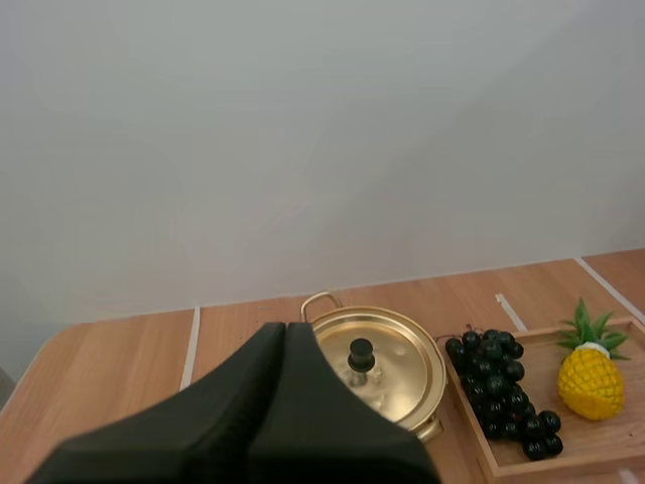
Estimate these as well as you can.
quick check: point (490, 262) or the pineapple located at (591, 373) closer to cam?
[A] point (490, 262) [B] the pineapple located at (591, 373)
B

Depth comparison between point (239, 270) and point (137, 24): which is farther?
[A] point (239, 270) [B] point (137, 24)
A

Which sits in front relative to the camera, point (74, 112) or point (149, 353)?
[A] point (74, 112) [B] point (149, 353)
A

